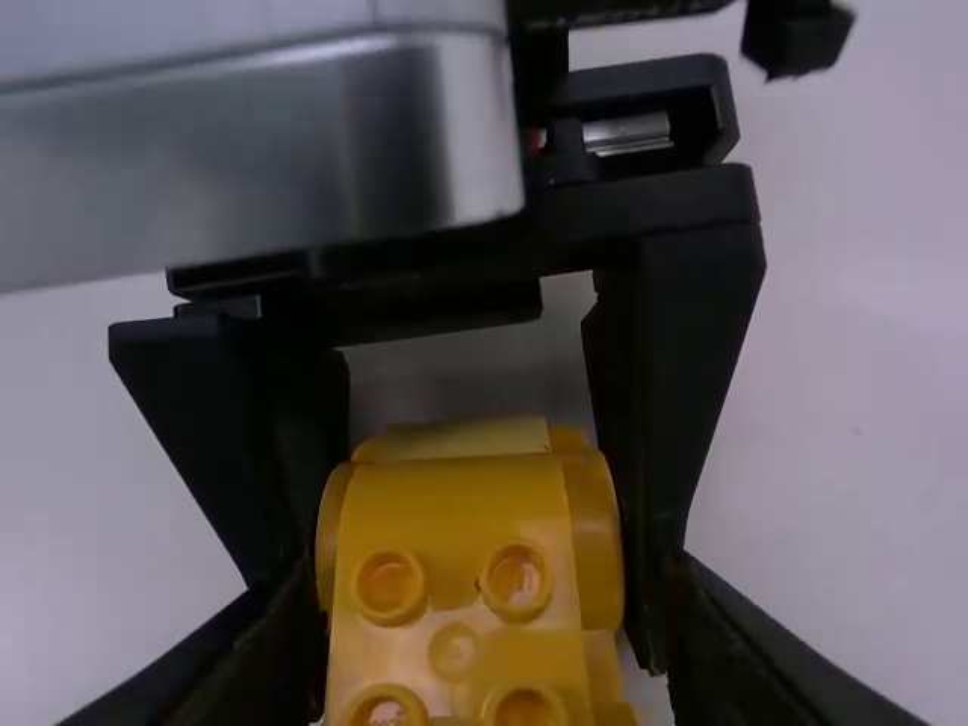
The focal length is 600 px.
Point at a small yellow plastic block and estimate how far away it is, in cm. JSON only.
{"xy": [469, 552], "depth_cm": 8.3}
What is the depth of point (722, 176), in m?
0.085
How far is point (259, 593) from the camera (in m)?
0.078
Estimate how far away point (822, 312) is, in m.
0.161
